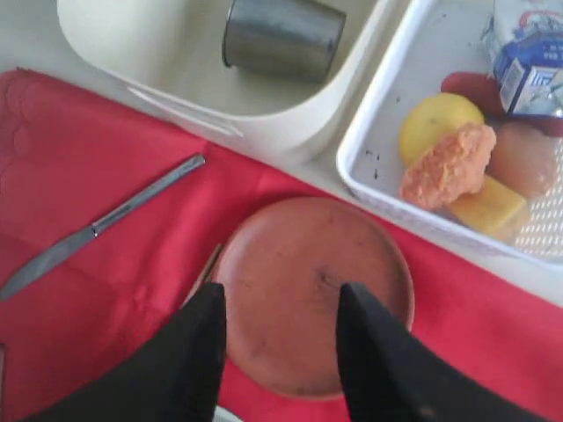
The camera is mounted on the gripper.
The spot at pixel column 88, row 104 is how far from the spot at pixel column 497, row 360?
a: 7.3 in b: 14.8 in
b
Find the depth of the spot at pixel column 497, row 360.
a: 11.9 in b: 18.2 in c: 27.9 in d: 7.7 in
a
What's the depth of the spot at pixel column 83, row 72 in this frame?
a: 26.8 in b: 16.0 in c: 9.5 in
b
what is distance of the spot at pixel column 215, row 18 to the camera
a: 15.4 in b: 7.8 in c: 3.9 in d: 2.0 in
a
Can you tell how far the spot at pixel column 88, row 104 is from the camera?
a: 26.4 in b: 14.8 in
b
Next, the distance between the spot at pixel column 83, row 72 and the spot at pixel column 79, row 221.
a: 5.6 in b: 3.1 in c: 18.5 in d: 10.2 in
a
